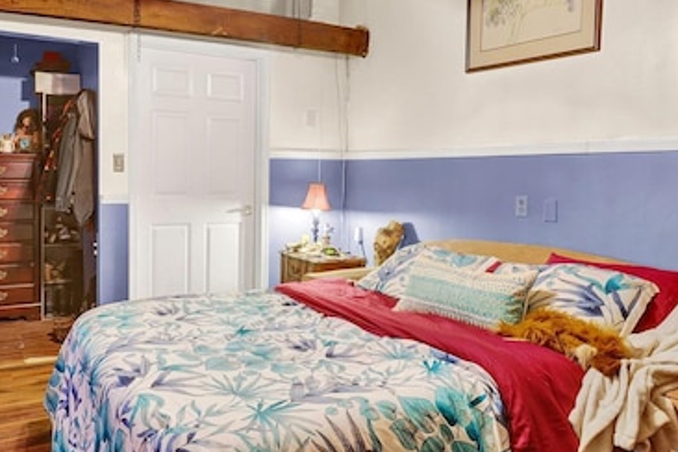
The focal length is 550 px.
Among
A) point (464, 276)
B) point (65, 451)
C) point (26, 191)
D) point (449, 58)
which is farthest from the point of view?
point (26, 191)

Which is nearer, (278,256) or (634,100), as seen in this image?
(634,100)

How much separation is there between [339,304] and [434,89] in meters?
1.83

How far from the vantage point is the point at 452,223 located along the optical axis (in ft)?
11.7

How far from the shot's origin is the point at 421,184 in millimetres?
3785

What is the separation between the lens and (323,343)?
2.04 m

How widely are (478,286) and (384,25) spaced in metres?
2.38

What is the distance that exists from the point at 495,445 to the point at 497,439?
0.02m

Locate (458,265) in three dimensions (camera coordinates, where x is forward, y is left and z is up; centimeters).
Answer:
(277, -55, -18)

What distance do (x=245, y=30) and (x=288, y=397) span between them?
10.0 ft

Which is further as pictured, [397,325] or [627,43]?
[627,43]

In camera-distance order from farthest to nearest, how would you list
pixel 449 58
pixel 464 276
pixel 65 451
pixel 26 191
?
pixel 26 191 > pixel 449 58 > pixel 464 276 > pixel 65 451

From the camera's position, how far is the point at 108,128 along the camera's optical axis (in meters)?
3.63

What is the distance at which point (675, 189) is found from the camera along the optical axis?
2590mm

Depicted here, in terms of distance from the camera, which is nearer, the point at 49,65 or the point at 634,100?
the point at 634,100

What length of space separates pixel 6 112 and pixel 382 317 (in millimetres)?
4138

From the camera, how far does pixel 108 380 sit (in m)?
1.66

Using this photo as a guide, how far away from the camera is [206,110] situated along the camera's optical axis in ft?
13.4

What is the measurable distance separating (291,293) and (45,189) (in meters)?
2.90

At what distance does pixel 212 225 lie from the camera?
13.7 feet

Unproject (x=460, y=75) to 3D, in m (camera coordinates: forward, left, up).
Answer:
(3.49, -0.74, 0.95)

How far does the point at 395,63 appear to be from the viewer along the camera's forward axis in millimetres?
3985

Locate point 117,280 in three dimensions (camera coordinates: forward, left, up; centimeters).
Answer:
(380, 159, -39)
